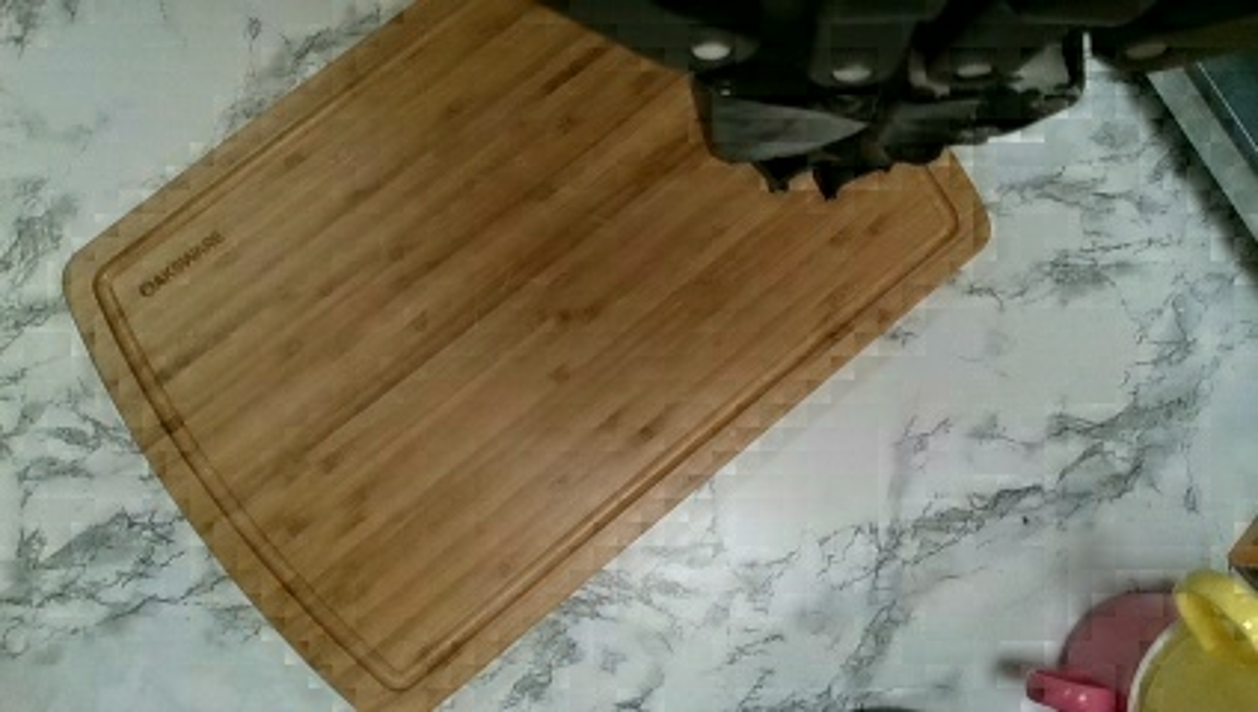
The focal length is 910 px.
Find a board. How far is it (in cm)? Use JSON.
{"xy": [488, 369], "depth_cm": 46.3}
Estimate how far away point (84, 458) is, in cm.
46.0
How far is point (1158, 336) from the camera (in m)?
0.49
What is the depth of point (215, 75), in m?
0.50
